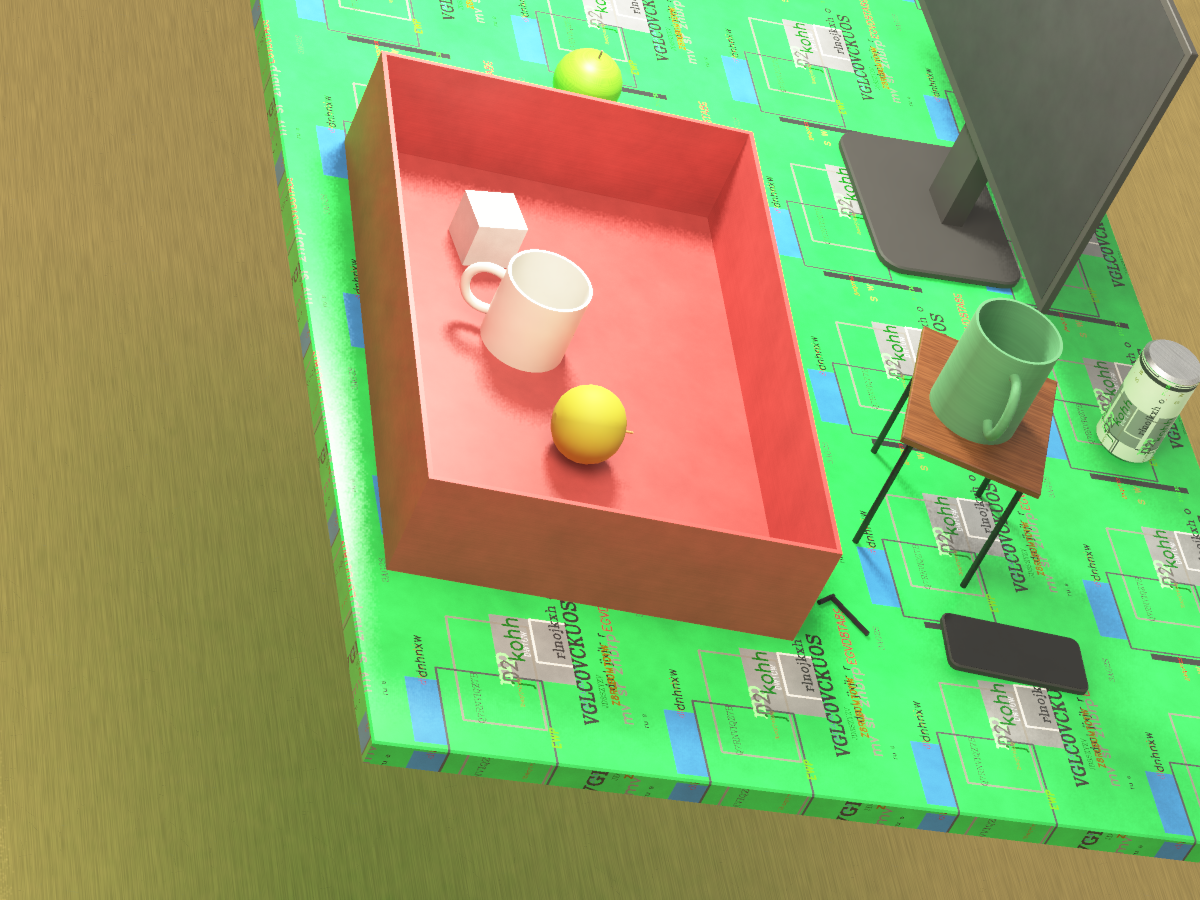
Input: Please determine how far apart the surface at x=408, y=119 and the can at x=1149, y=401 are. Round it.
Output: 0.8 meters
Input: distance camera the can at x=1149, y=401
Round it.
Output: 4.0 meters
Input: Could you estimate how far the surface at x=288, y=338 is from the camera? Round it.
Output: 4.8 meters
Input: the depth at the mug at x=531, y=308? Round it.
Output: 3.7 meters
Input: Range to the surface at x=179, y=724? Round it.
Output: 4.3 meters
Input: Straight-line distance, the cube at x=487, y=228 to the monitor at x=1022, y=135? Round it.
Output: 0.6 meters
